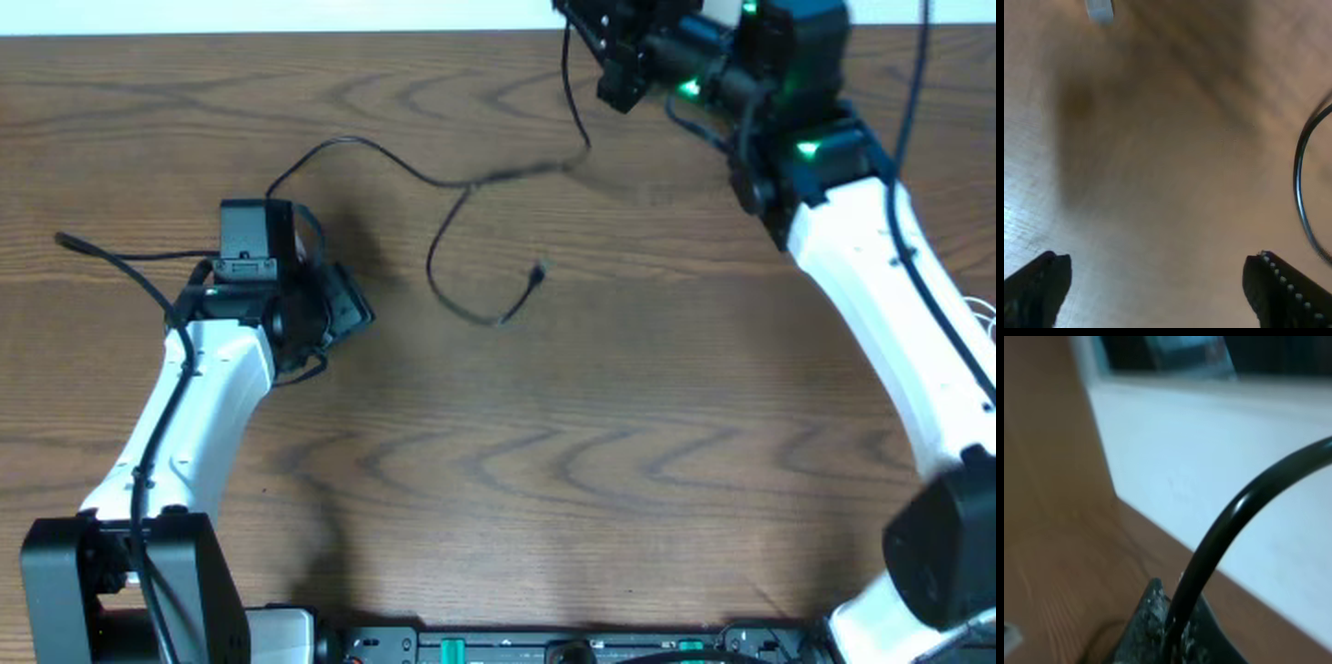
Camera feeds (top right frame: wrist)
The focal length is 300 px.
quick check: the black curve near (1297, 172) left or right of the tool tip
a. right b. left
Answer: a
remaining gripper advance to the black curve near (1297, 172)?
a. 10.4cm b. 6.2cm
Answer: a
